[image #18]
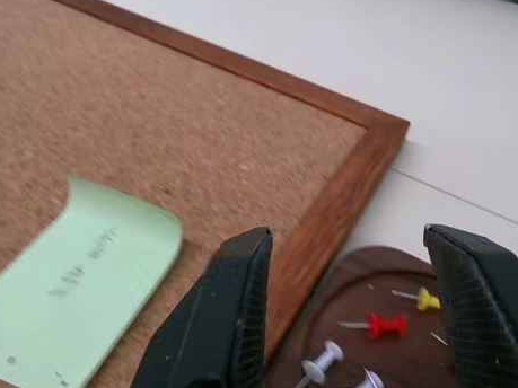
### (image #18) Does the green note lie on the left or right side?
Left

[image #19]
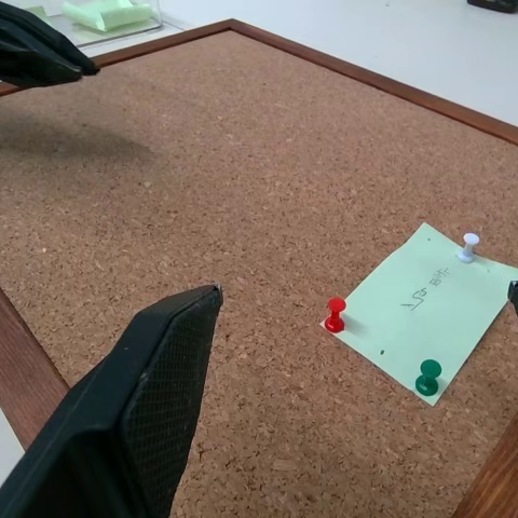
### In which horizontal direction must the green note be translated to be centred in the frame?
Left

